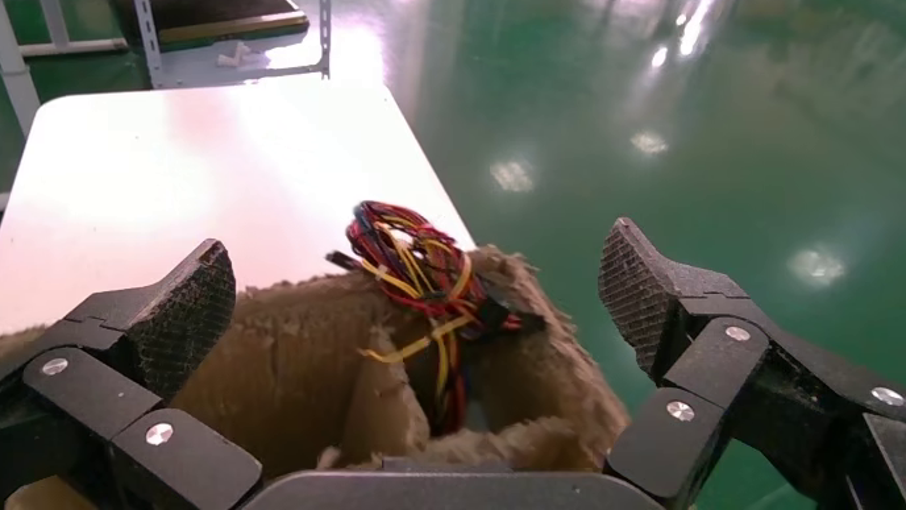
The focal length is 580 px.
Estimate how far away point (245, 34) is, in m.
1.682
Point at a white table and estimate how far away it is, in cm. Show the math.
Pixel: (208, 181)
Edges: (1, 220), (420, 145)
Span in the image = √((420 - 1)² + (220 - 145)²) = 426 px
Physical span ≈ 57.5 cm
Depth = focal length × physical span / span in the image = 580 × 57.5 / 426 = 78.3 cm
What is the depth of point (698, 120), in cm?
229.8
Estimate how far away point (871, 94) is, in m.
2.509
